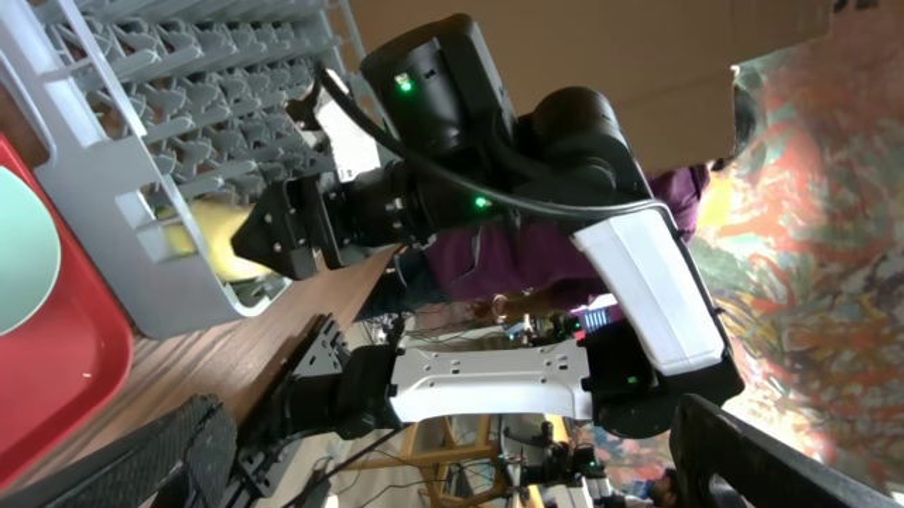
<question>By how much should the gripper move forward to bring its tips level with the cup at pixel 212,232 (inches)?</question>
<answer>Estimated 11.2 in.</answer>
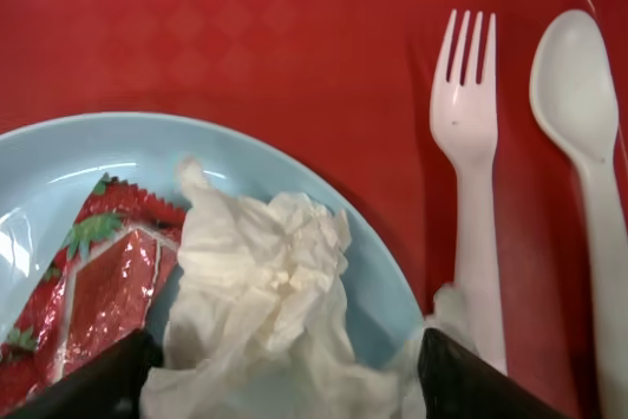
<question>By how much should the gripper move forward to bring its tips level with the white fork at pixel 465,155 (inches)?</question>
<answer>Estimated 2.6 in.</answer>
